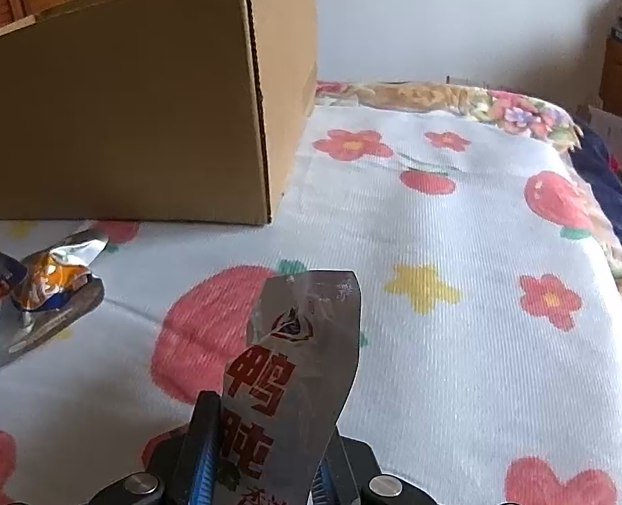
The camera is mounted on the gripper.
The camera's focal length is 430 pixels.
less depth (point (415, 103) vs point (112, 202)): point (112, 202)
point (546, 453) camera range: 11.8 cm
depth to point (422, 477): 11.5 cm
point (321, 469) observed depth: 8.1 cm
